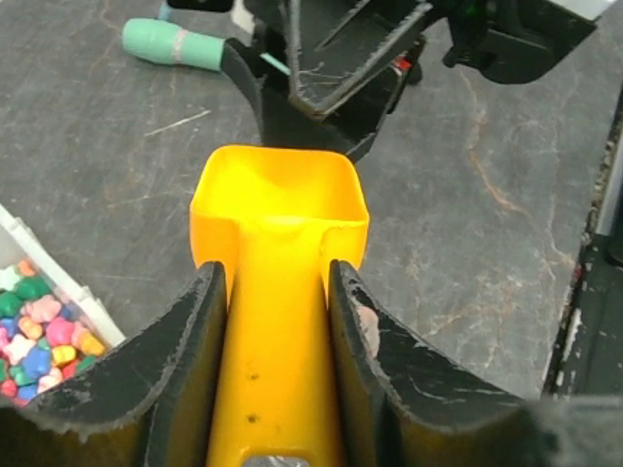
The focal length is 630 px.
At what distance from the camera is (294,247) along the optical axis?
6.65 inches

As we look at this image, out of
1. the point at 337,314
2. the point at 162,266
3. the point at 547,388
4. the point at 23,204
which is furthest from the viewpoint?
the point at 23,204

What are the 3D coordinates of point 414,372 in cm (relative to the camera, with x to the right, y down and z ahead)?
(1.4, 1.9, 8.6)

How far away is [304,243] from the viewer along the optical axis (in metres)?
0.171

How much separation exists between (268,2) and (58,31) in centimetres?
47.8

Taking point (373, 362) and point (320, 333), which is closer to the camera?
point (373, 362)

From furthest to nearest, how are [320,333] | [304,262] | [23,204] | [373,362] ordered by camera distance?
[23,204] → [304,262] → [320,333] → [373,362]

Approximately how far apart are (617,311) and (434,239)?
151 millimetres

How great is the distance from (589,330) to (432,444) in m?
0.494

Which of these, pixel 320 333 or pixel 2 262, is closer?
pixel 320 333

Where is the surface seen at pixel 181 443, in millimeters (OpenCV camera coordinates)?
(-17, 27, 80)

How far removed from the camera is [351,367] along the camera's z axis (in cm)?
9.4

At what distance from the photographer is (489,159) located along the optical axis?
0.586 meters

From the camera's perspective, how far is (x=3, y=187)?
580 mm

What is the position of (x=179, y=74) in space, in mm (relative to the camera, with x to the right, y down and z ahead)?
(-141, -170, 655)

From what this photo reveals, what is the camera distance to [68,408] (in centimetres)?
7.1

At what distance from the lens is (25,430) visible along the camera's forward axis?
0.039 metres

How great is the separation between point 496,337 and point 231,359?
395 millimetres

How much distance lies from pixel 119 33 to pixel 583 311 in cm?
55.3

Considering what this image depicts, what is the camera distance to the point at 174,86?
0.646 metres

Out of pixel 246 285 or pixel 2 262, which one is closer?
pixel 246 285

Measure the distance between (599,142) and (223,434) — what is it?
567mm

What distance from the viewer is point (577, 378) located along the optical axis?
0.475 metres
